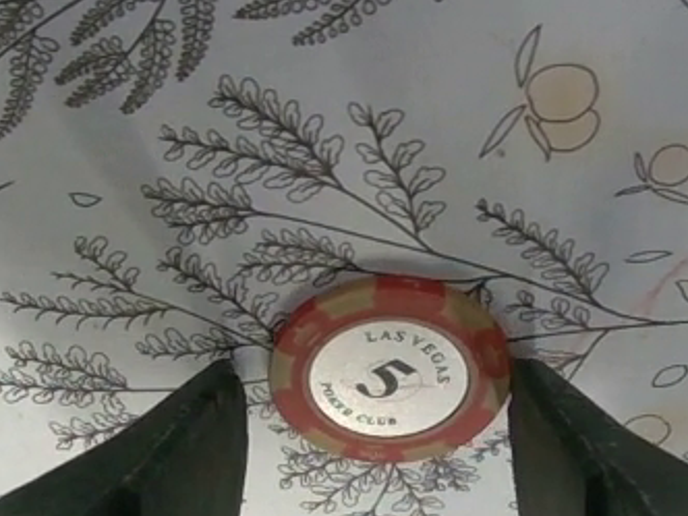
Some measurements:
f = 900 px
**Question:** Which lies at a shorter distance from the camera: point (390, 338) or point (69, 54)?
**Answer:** Point (69, 54).

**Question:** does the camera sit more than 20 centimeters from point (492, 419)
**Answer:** No.

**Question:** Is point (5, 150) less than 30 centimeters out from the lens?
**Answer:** Yes.

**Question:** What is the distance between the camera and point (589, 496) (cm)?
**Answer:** 8.9 centimeters.

